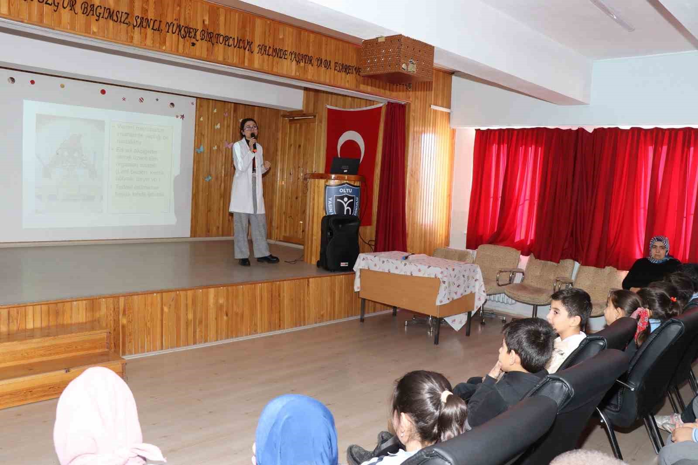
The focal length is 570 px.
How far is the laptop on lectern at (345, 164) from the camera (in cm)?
684.4
